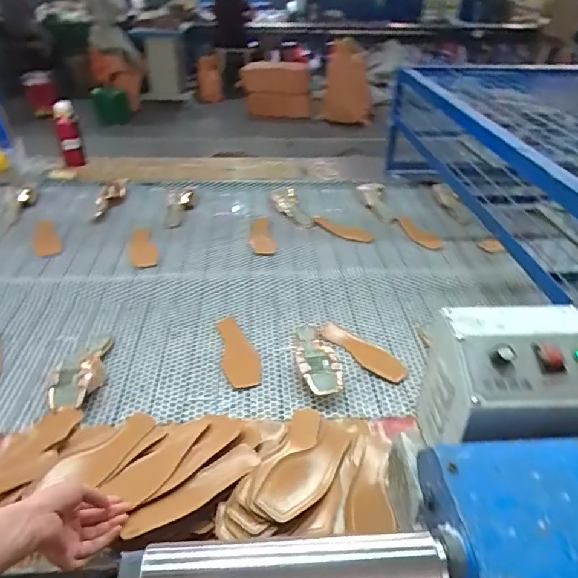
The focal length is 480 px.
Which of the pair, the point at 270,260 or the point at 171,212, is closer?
the point at 270,260

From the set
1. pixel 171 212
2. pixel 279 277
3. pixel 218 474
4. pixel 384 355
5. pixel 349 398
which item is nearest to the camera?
pixel 218 474

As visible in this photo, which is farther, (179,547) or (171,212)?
(171,212)

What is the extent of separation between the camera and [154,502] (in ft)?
2.29

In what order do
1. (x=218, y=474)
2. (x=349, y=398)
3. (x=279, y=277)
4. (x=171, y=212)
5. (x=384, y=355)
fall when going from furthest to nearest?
(x=171, y=212)
(x=279, y=277)
(x=384, y=355)
(x=349, y=398)
(x=218, y=474)

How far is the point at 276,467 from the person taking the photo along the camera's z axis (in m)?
0.76

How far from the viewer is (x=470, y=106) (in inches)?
60.84

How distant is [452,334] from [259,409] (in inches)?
19.37

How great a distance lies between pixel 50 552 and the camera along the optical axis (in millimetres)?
549

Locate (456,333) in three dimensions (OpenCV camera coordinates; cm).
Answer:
(20.6, 5.5, 59.1)

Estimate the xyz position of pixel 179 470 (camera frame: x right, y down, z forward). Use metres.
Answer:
(-0.170, 0.282, 0.746)

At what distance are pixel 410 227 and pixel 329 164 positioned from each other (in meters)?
0.54

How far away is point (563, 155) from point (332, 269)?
0.79m

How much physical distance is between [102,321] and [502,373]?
95.0cm

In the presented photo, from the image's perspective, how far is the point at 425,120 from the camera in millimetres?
1626

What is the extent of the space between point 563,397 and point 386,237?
3.230 feet

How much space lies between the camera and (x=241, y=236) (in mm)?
1562

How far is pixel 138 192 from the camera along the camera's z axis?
69.41 inches

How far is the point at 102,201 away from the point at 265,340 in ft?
2.96

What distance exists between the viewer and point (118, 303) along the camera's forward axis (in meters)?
1.23

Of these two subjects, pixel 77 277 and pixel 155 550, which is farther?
pixel 77 277

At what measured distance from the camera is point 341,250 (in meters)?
1.42

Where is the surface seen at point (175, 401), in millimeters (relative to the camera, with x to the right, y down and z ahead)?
(-231, 227, 973)
